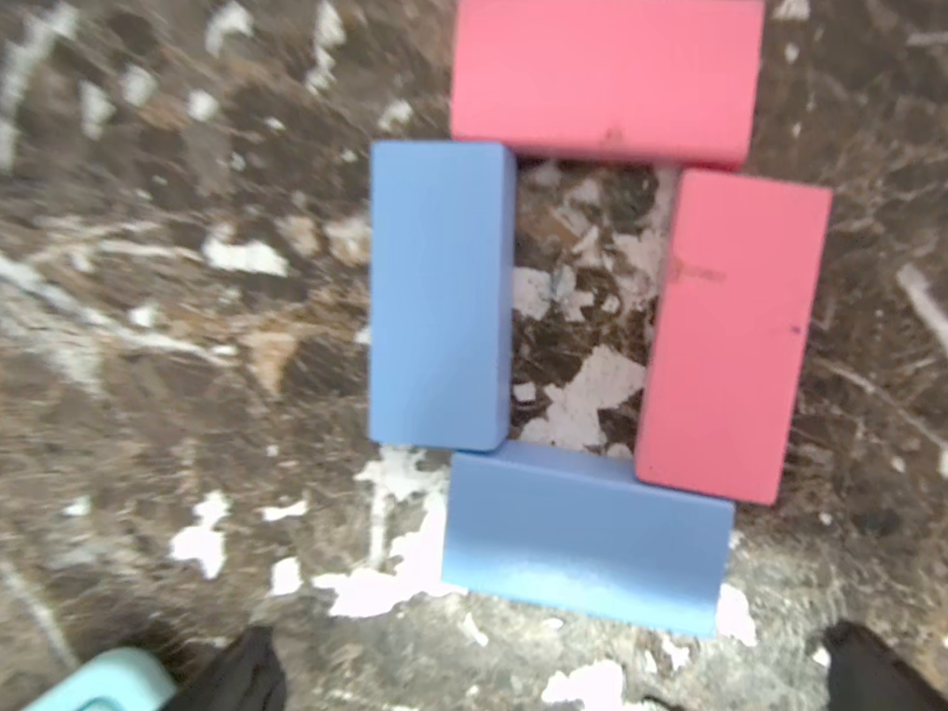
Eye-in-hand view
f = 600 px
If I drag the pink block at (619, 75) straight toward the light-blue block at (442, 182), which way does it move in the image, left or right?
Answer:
left
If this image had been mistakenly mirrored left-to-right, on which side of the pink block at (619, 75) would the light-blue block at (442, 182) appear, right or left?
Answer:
right
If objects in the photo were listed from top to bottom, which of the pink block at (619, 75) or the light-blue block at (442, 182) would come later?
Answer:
the light-blue block
